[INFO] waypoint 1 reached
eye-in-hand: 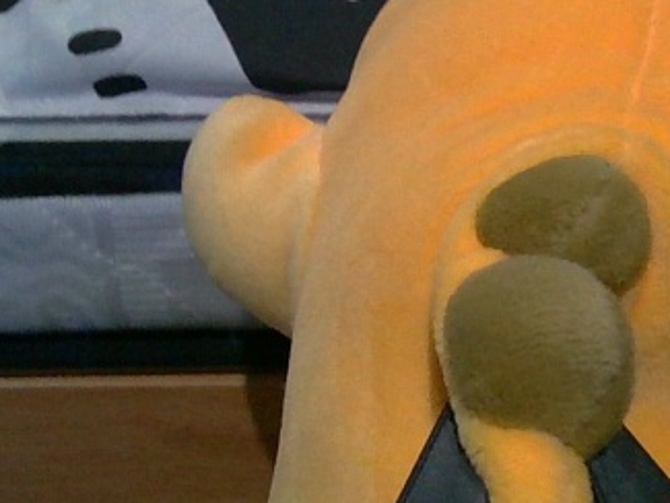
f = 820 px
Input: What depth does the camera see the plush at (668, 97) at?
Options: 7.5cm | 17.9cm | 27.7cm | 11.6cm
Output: 11.6cm
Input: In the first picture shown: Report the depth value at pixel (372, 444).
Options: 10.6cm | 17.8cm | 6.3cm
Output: 10.6cm
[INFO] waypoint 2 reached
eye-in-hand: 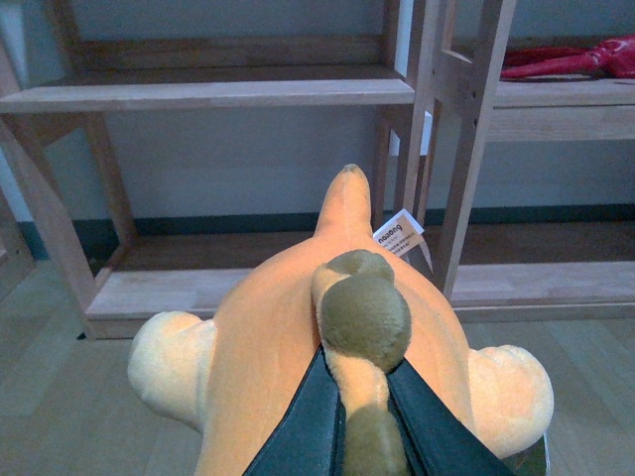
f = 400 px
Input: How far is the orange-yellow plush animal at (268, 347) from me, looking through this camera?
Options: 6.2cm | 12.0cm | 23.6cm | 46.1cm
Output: 12.0cm
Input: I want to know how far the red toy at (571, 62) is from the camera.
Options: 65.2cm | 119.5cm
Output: 65.2cm
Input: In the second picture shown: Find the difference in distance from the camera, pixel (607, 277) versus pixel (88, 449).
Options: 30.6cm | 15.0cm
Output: 30.6cm
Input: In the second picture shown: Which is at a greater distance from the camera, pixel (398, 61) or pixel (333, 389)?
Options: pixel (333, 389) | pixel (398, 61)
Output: pixel (398, 61)
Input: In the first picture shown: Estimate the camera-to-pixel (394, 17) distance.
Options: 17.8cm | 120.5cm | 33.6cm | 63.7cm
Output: 17.8cm
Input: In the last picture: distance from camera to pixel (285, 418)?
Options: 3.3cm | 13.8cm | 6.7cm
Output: 6.7cm
